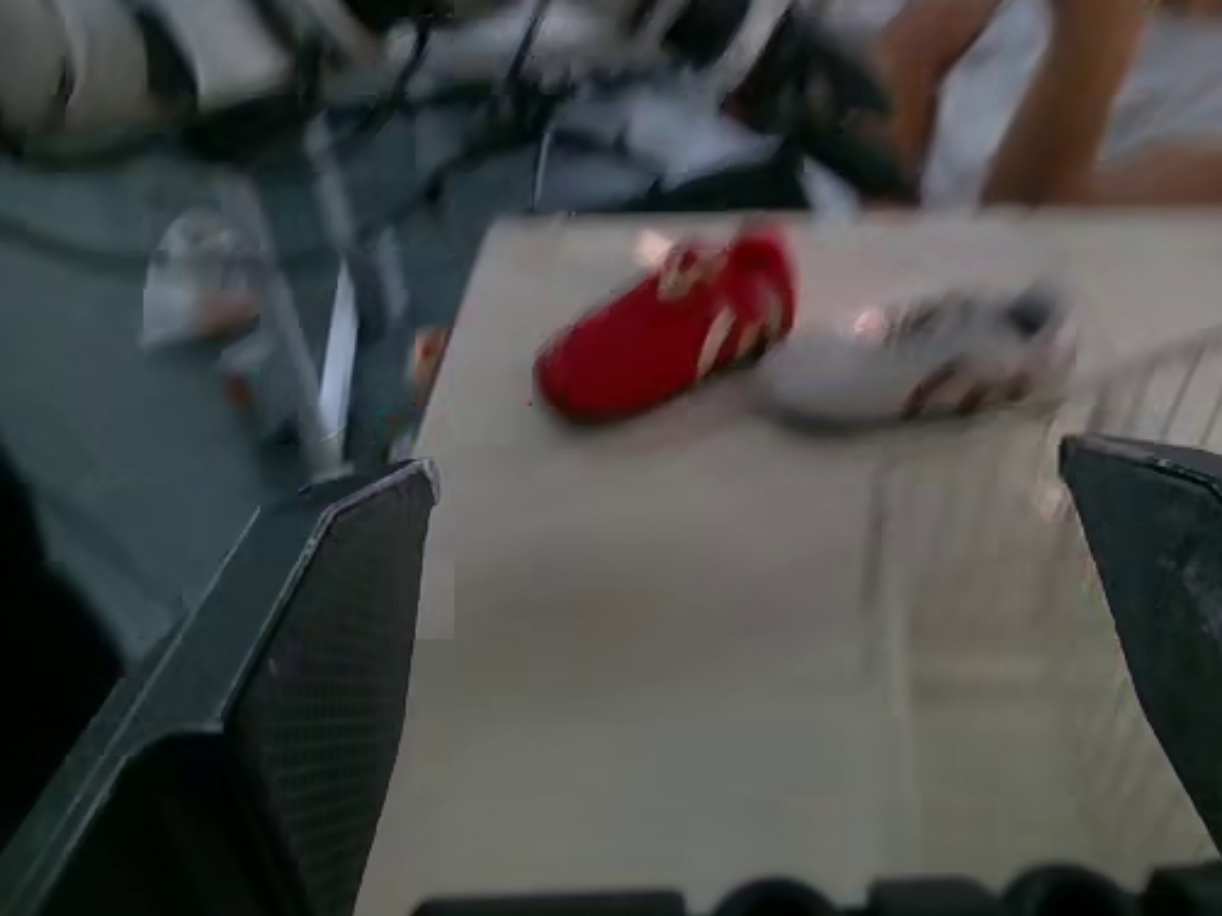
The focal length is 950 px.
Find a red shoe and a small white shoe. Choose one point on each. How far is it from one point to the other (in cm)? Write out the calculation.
Red shoe: pixel (696, 321), depth ≈ 50.7 cm
Small white shoe: pixel (955, 353), depth ≈ 46.3 cm
Gap in the image plane ≈ 12.9 cm
Depth gap = 50.7 - 46.3 = 4.4 cm
Total distance = √(gap in the image plane² + depth gap²) = √(12.9² + 4.4²) = 13.6 cm
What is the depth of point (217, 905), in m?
0.06
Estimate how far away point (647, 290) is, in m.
0.53
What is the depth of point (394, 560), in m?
0.09
